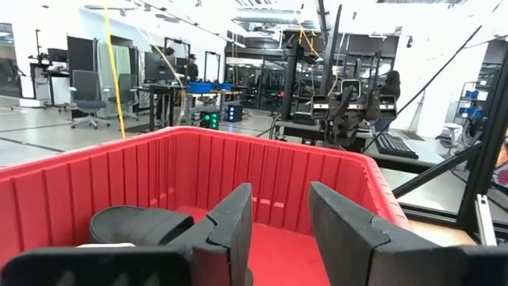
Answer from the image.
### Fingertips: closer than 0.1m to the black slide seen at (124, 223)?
No.

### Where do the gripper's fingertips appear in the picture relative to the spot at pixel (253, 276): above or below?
Above.

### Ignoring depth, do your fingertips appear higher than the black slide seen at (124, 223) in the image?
Yes.

